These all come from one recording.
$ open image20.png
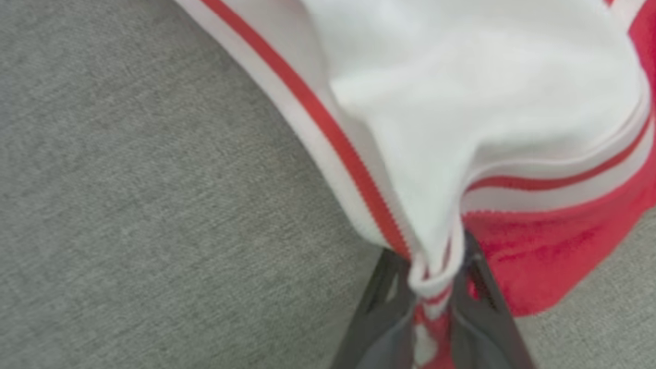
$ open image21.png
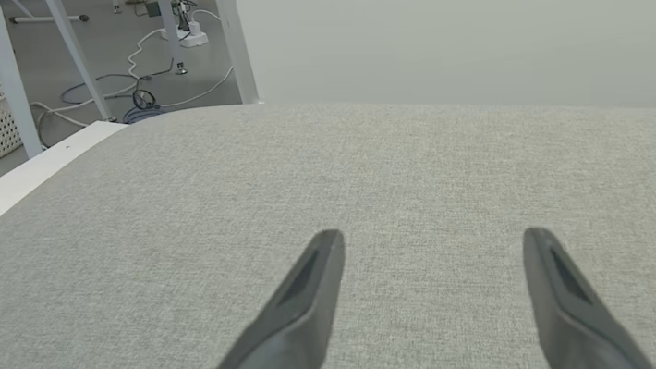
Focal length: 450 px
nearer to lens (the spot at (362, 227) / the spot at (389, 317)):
the spot at (389, 317)
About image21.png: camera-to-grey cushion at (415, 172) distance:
31.0 cm
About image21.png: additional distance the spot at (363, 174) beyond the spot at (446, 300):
10.2 cm
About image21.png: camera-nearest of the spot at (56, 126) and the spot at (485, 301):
the spot at (485, 301)
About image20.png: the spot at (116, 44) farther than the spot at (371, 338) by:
6.5 cm
